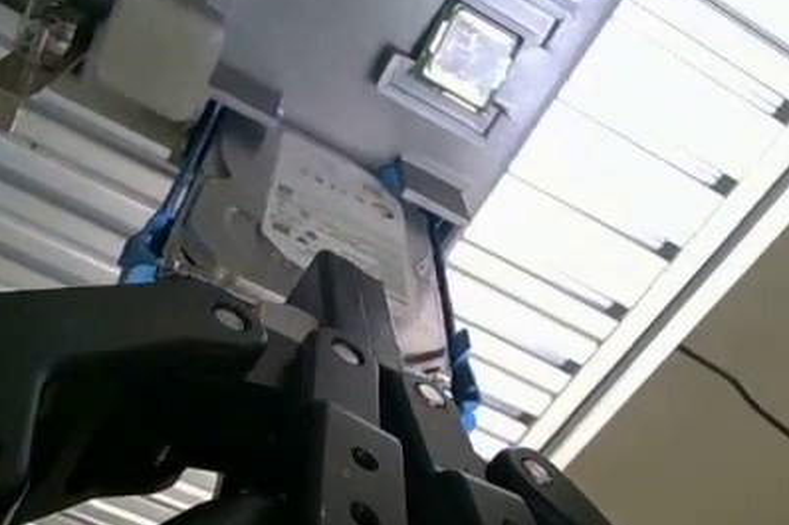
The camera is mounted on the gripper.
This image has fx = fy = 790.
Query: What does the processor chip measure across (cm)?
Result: 3.5 centimetres.
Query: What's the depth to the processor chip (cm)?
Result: 32.5 centimetres.
